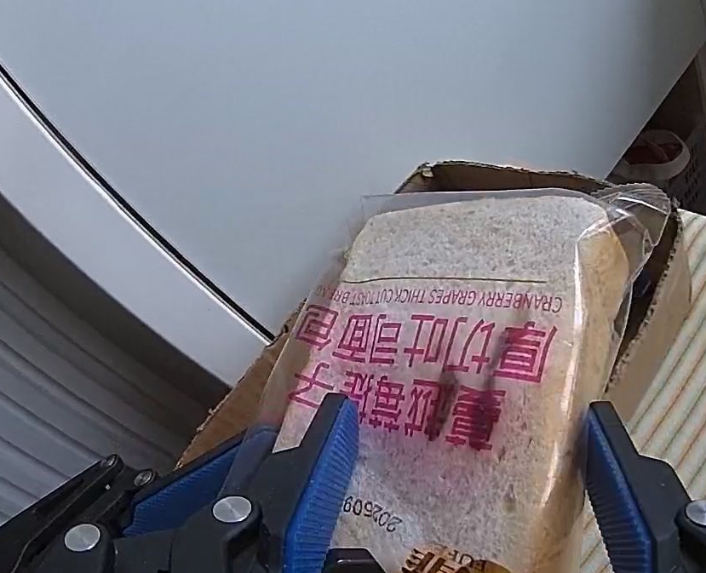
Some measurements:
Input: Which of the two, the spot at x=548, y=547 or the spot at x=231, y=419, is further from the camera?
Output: The spot at x=231, y=419.
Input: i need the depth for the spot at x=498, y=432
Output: 4.1 in.
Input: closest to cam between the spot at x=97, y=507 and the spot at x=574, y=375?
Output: The spot at x=574, y=375.
